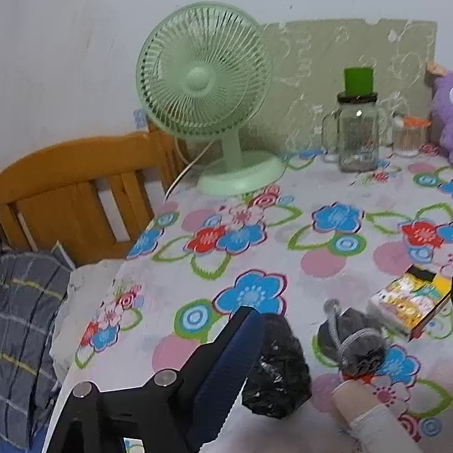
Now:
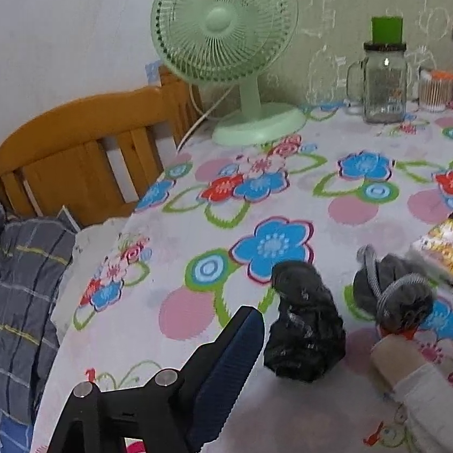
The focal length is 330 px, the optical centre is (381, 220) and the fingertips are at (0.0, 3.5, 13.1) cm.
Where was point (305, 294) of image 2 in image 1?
[275, 345]
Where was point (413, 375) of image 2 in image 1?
[368, 414]
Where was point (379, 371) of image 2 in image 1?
[339, 410]
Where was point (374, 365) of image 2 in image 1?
[335, 405]
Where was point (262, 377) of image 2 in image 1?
[241, 413]
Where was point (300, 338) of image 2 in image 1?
[271, 382]
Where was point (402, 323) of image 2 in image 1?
[358, 370]
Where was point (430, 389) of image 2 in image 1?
[383, 426]
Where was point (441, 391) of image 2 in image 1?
[392, 428]
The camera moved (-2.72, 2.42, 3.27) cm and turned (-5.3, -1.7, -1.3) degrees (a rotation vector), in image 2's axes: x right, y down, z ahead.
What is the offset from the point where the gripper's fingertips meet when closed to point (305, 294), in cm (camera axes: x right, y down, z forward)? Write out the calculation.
In image 1: (275, 345)
Lens distortion: too large to triangulate
Depth: about 21.3 cm
Right of the camera: about -5.0 cm
Down from the camera: about 4.9 cm
Offset = (right, down, depth) - fingertips = (-5.0, 4.9, 21.3) - (0.0, 3.5, 13.1) = (-5.0, 1.4, 8.2) cm
Between the fingers? no
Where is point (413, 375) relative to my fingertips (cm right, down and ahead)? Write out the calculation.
In image 1: (368, 414)
Lens distortion: too large to triangulate
Depth: about 19.0 cm
Right of the camera: about 2.0 cm
Down from the camera: about 9.7 cm
Offset = (right, down, depth) - fingertips = (2.0, 9.7, 19.0) - (0.0, 3.5, 13.1) = (2.0, 6.2, 5.9) cm
Between the fingers? no
